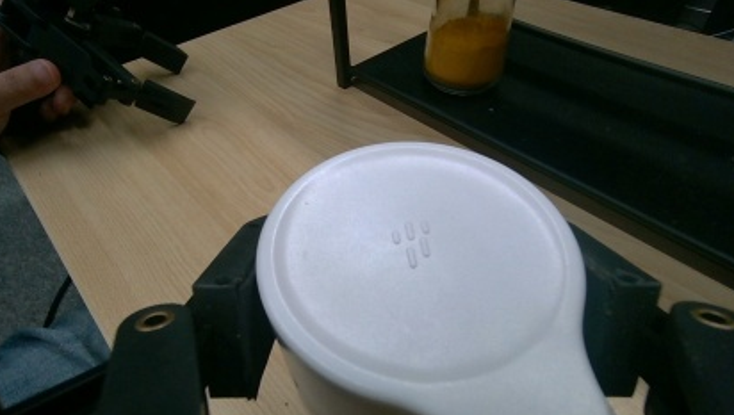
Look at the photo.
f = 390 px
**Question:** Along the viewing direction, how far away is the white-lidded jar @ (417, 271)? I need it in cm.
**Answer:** 6.3

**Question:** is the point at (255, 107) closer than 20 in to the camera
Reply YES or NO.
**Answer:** YES

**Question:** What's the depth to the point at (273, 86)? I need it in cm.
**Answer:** 36.6

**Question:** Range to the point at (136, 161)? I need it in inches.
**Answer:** 11.6

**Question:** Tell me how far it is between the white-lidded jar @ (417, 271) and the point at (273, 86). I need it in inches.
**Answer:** 13.4

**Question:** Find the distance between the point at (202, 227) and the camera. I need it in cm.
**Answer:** 24.7

